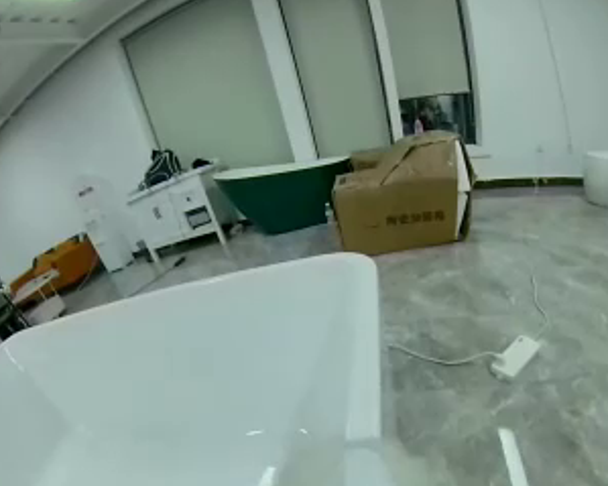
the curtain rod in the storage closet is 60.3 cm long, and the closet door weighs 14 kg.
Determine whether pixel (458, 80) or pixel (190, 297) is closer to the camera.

pixel (190, 297)

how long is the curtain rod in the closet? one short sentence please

the curtain rod is 60.3 cm long.

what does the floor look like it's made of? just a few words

grey marble-look tile or stone

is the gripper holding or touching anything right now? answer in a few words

nothing that can be seen

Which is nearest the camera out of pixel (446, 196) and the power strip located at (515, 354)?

power strip located at (515, 354)

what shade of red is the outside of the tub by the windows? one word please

green

